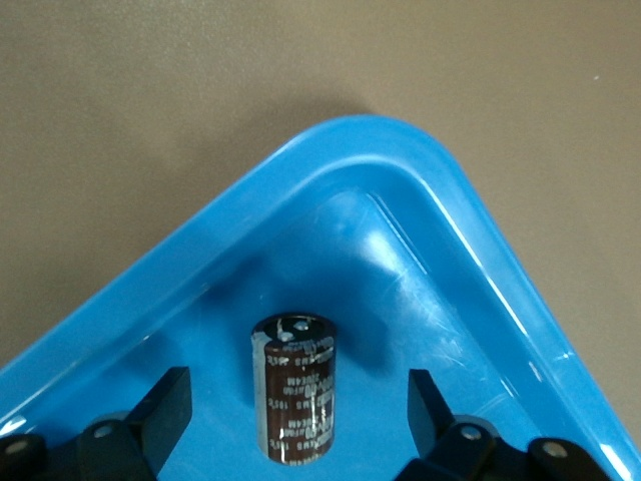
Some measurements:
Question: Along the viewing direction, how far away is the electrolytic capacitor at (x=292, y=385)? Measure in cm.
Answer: Around 13cm.

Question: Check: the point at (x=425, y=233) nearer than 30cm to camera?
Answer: yep

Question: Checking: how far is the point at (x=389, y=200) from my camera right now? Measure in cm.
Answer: 14cm or so.

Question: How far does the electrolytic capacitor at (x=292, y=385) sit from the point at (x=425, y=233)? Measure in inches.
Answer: It's about 3in.

